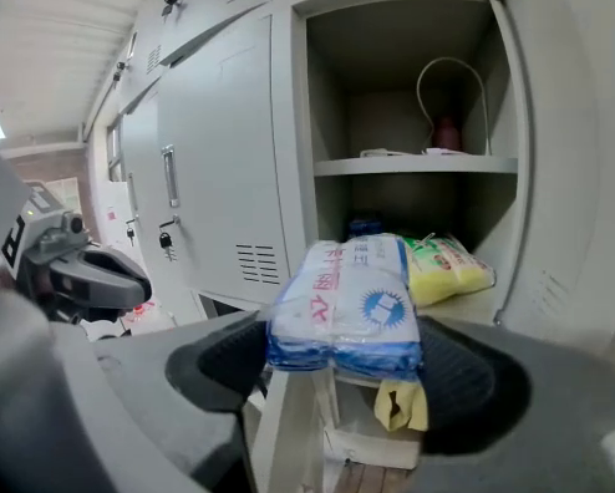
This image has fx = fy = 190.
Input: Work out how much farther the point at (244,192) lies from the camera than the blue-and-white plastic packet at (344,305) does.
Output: 154 mm
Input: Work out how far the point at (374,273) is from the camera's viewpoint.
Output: 102 mm
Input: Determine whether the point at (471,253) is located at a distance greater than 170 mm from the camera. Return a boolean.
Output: true
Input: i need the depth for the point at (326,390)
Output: 367 mm
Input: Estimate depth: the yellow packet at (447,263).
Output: 249 mm
